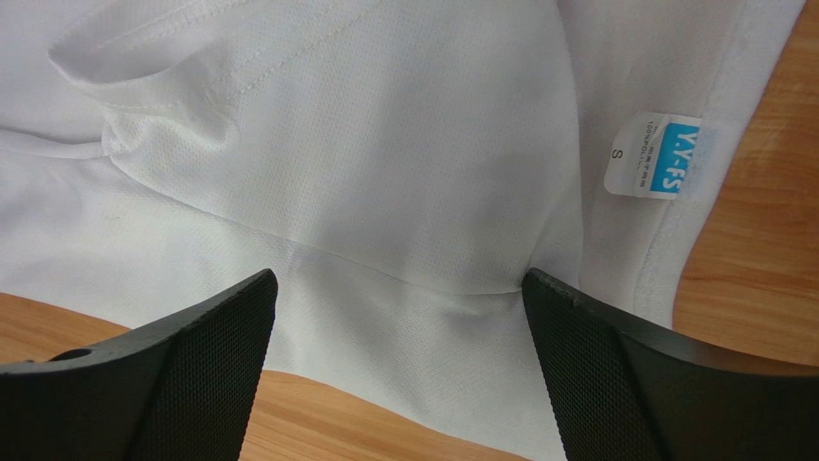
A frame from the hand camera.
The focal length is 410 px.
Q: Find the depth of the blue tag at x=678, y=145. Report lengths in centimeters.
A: Roughly 12.6 centimeters from the viewpoint.
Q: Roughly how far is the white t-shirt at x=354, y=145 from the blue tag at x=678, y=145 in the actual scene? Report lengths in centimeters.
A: About 10.5 centimeters.
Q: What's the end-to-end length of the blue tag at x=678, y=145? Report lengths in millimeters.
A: Maybe 21 millimeters.
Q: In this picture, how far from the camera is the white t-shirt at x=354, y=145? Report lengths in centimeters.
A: 14.7 centimeters or so.
